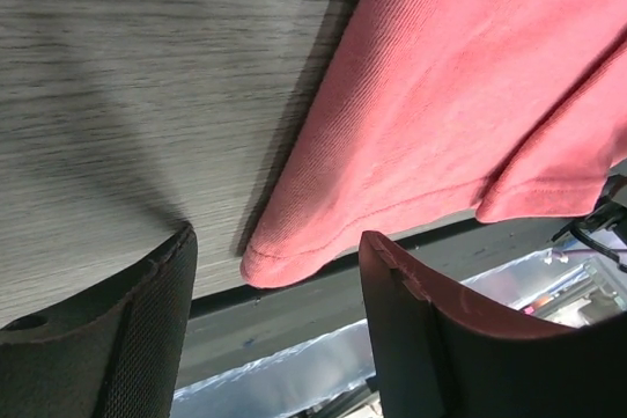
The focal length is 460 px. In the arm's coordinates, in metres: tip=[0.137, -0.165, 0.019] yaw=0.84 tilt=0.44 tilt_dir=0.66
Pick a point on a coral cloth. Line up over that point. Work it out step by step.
Coral cloth: at (491, 82)
Where the gripper would land: (280, 234)
Error right in the picture ≈ 0.078 m
Error up in the picture ≈ 0.032 m
Picture right, in the arm's axes = (cos(yaw), sin(yaw)) = (cos(0.84), sin(0.84)) = (0.667, 0.745)
Picture up, in the arm's axes = (-sin(yaw), cos(yaw)) = (-0.745, 0.667)
Move = error right * picture right + error up * picture up = 0.078 * (0.667, 0.745) + 0.032 * (-0.745, 0.667) = (0.028, 0.079) m
Target = tip + move = (0.137, -0.165) + (0.028, 0.079) = (0.165, -0.086) m
Length of the move = sqrt(0.028^2 + 0.079^2) = 0.084 m
Lined up before the move (within 0.02 m)? 0.084 >= 0.02, so no
